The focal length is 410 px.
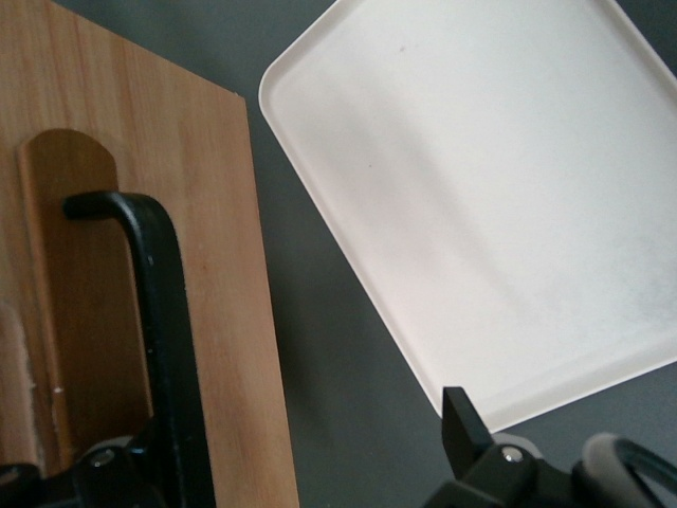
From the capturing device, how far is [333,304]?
39.5 centimetres

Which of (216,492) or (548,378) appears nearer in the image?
(216,492)

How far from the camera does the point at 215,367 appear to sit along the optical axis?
0.190m

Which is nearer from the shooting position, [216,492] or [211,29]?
[216,492]

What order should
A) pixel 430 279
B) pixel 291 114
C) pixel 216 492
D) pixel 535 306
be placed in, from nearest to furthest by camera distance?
1. pixel 216 492
2. pixel 535 306
3. pixel 430 279
4. pixel 291 114

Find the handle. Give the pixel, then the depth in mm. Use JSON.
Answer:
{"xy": [159, 318], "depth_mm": 117}

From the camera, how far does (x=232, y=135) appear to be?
24.3cm

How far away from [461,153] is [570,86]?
9.1cm

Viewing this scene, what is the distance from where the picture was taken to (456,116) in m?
0.335

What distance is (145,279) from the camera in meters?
0.118

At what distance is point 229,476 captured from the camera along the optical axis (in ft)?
0.593

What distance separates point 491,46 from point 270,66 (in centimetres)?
19.8

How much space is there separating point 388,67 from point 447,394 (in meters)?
0.305

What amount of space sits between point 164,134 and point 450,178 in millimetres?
228

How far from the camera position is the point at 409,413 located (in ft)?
1.223

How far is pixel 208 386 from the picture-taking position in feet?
0.601

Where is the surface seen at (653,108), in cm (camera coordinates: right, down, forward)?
(21.8, -10.3, 28.4)

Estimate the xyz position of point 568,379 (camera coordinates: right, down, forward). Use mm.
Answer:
(177, 98, 318)
